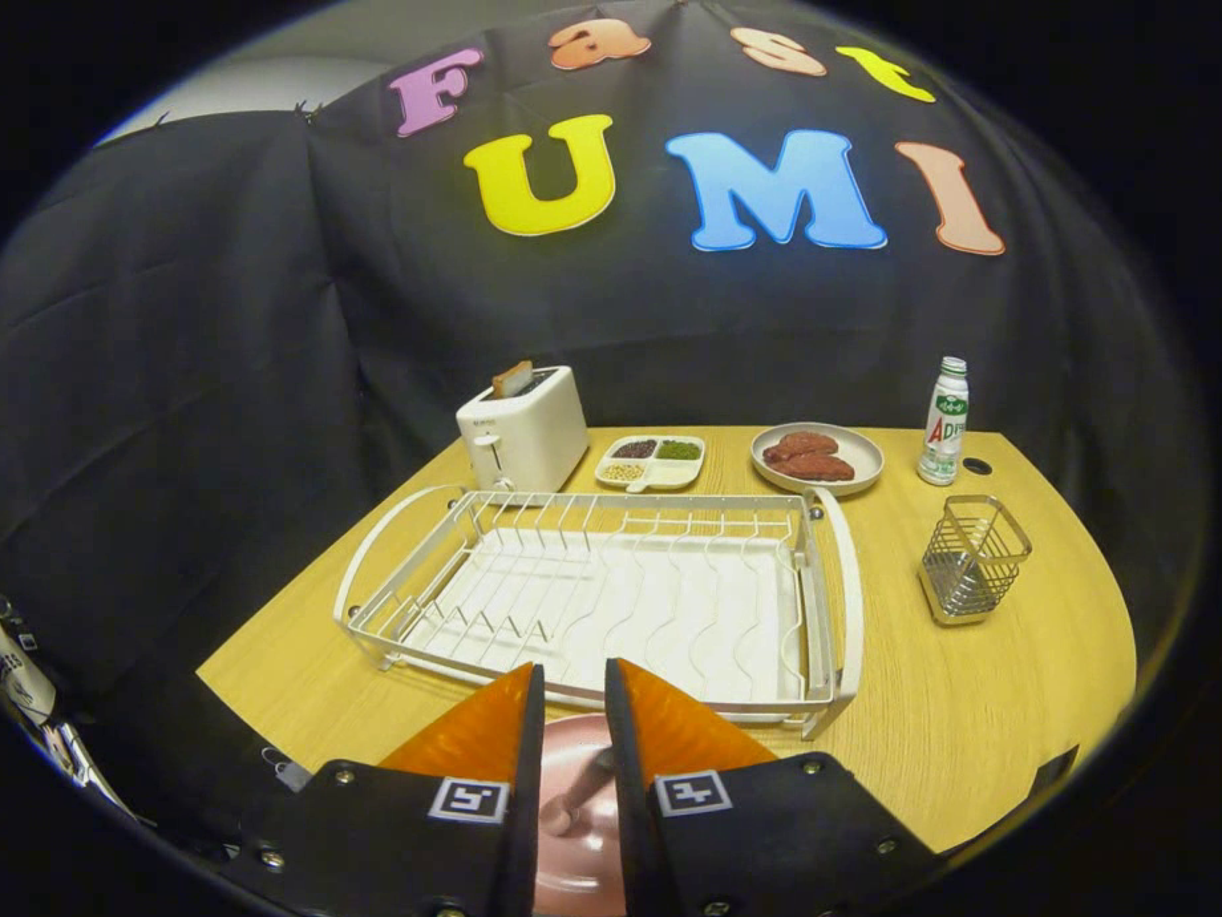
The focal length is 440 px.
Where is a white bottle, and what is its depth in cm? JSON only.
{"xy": [935, 473], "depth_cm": 44.2}
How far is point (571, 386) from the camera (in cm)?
67.8
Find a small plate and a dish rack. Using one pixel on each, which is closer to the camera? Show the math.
Small plate: pixel (628, 473), depth ≈ 62.1 cm
Dish rack: pixel (557, 580), depth ≈ 44.2 cm
Depths: 44.2 < 62.1
Closer: dish rack
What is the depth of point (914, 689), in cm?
22.1
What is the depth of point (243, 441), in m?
0.736
